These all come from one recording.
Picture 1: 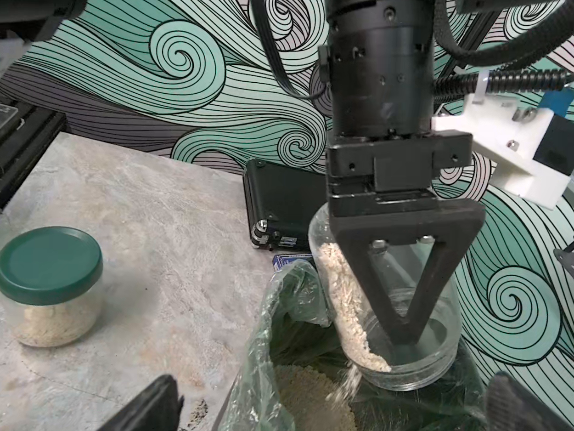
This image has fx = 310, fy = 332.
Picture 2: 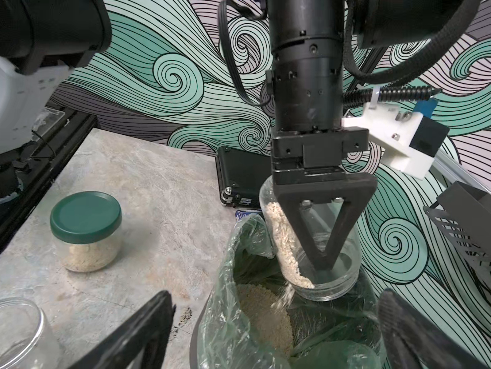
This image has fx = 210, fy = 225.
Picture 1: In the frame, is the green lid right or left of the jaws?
left

